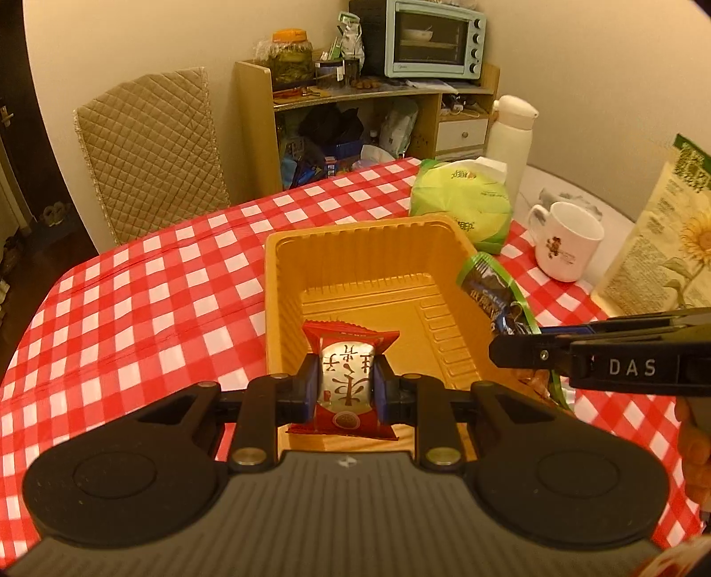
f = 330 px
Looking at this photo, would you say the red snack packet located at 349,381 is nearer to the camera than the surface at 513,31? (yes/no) yes
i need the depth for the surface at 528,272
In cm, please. approx. 39.6 centimetres
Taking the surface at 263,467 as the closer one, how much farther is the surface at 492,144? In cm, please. approx. 39.2 centimetres
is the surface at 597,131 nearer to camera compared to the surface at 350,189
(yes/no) no
